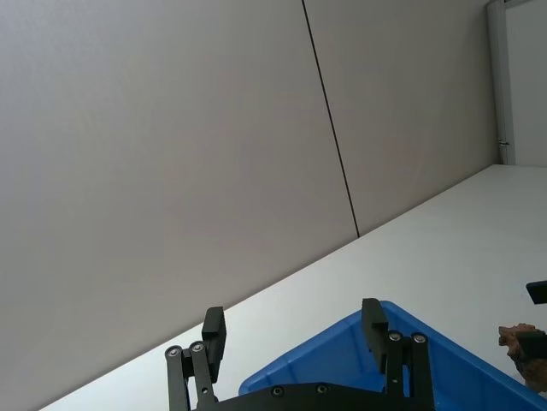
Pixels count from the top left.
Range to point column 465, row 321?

I'd say 0.390 metres.

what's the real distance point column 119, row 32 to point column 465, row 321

Just about 0.558 metres.

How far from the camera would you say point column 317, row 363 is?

I'd say 0.327 metres.

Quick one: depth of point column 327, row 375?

About 0.334 metres.

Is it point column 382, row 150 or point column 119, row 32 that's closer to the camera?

That's point column 119, row 32.

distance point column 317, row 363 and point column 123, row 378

Estimated: 0.298 metres.

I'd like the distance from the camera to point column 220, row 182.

It's 0.523 metres away.

